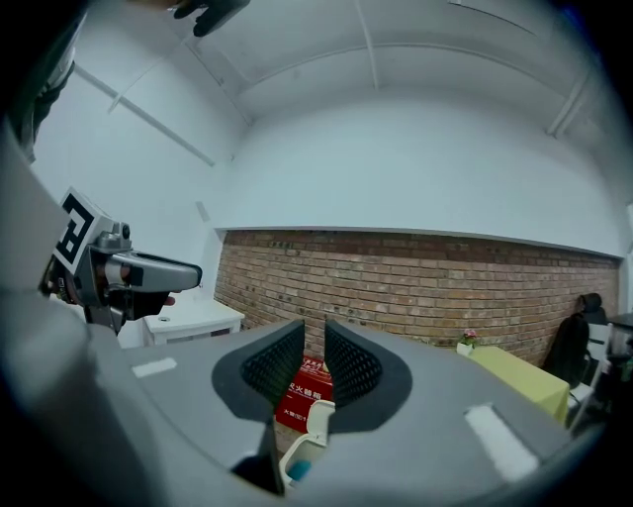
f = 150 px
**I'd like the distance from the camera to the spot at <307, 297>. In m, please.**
approximately 1.029 meters

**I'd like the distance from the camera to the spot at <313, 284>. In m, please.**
approximately 1.034 meters

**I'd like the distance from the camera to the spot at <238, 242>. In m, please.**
approximately 1.421 meters

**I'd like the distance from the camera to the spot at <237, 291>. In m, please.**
approximately 1.281 meters

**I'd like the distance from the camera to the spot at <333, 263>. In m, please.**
approximately 1.016 meters

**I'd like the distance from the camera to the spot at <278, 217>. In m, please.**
approximately 1.105 meters

